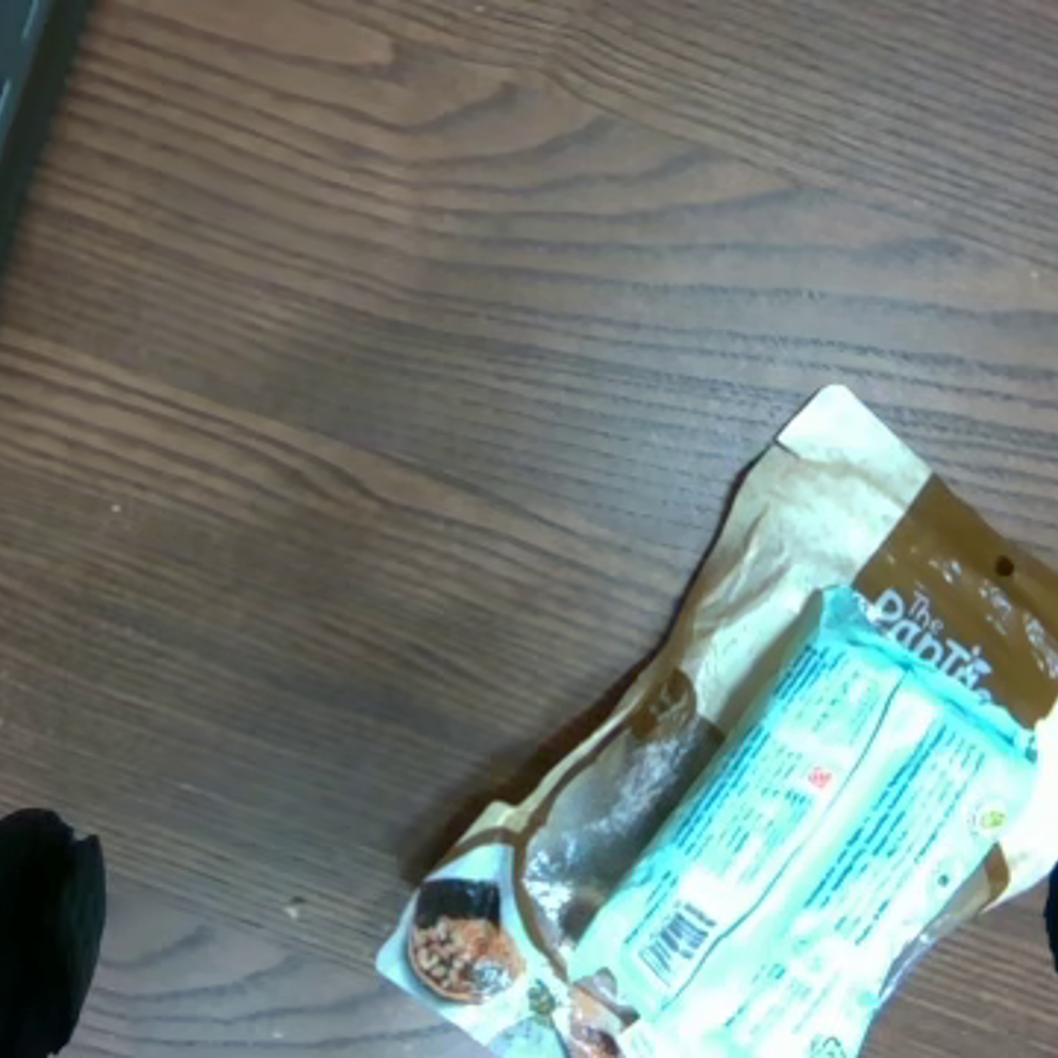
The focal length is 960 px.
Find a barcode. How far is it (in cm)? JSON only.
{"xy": [677, 941], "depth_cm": 25.5}
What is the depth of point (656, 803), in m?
0.267
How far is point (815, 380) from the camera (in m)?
0.298
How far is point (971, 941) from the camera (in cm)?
31.1
